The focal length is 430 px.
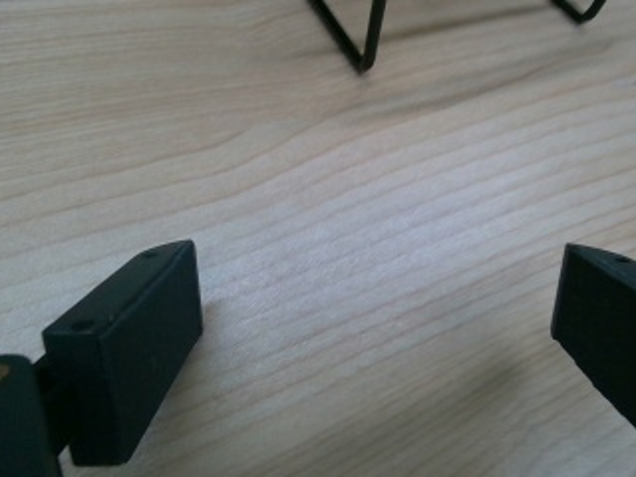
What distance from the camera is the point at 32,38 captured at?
144 millimetres

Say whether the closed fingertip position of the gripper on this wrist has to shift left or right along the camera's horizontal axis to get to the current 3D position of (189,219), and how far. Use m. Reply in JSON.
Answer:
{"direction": "left", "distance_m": 0.049}

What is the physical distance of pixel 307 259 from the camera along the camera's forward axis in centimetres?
11.4

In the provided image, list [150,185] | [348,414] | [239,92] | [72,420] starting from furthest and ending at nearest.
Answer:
[239,92] > [150,185] > [348,414] > [72,420]

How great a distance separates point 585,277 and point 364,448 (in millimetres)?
58

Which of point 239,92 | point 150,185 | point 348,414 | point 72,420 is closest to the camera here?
point 72,420

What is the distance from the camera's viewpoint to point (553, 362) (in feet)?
0.350

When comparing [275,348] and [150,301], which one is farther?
[275,348]

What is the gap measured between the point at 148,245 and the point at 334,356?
0.055 m

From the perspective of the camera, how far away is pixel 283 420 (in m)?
0.095

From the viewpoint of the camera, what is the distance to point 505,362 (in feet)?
0.346

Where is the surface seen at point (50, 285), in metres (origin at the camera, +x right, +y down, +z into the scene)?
(-0.064, 0.011, 0.105)

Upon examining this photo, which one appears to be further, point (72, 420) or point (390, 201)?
point (390, 201)

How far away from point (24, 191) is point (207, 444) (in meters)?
0.082

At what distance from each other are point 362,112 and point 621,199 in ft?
0.289

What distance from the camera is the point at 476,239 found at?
0.122 meters

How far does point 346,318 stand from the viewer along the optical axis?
10.7 centimetres

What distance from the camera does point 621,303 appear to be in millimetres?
73

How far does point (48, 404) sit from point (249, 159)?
85mm

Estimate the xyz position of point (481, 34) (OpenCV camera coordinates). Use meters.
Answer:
(0.066, -0.082, 0.169)

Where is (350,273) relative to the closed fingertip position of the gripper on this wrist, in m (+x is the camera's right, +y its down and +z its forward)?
(-0.006, 0.003, 0.001)

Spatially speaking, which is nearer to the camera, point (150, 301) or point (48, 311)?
point (150, 301)

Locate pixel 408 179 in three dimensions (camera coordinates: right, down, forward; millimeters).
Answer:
(28, -18, 130)

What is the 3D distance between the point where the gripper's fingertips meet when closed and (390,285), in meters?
0.007

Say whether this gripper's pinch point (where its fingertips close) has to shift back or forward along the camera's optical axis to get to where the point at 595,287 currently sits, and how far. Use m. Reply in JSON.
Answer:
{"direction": "back", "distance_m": 0.033}

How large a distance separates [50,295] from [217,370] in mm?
44

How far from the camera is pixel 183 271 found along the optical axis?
82 mm
